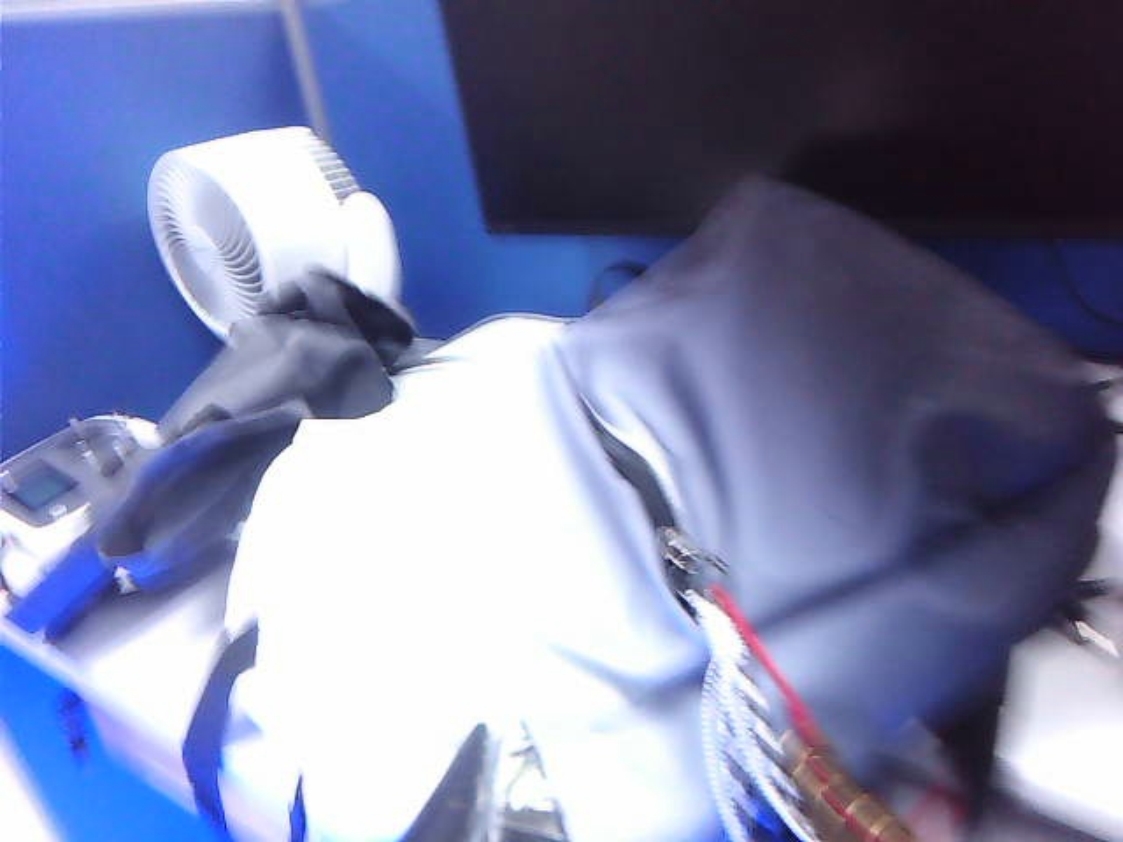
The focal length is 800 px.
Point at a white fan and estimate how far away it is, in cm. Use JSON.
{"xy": [255, 209], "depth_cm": 76.3}
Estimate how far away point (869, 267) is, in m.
0.419
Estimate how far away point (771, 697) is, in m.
0.305
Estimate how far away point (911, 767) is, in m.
0.345
